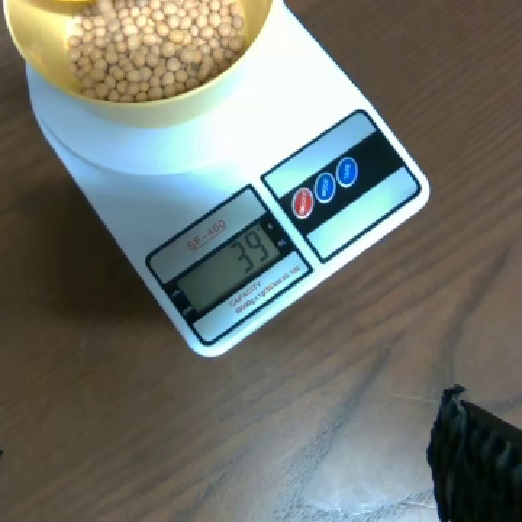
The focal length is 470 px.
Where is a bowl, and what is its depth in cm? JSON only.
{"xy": [48, 35], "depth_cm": 21.5}
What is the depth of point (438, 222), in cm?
25.7
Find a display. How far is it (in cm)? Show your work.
Pixel: (235, 263)
Endpoints: (187, 296), (269, 239)
Span in the image = √((269 − 187)² + (296 − 239)²) = 100 px
Actual span ≈ 5.1 cm
Distance = focal length × actual span / span in the image = 470 × 5.1 / 100 = 24.0 cm
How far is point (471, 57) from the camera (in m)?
0.276
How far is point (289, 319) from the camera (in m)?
0.251
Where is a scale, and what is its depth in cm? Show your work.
Pixel: (245, 196)
Endpoints: (106, 225), (334, 62)
Span in the image = √((334 − 106)² + (225 − 62)²) = 280 px
Actual span ≈ 15.1 cm
Distance = focal length × actual span / span in the image = 470 × 15.1 / 280 = 25.3 cm
